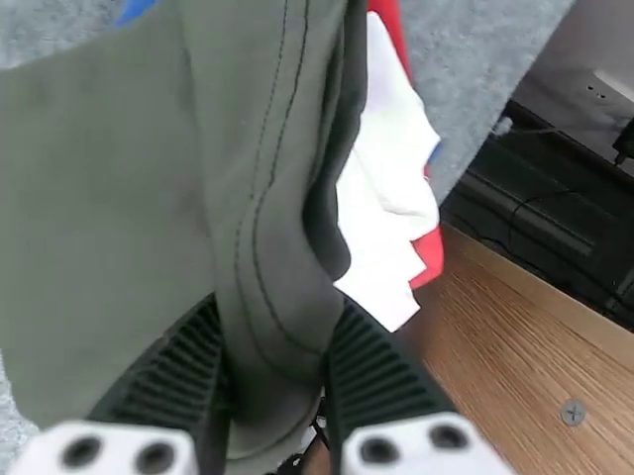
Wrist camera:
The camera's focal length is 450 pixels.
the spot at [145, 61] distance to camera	19.1 centimetres
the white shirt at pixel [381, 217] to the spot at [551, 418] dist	14.5 centimetres
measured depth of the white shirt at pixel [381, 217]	22.5 centimetres
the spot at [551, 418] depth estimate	24.4 centimetres
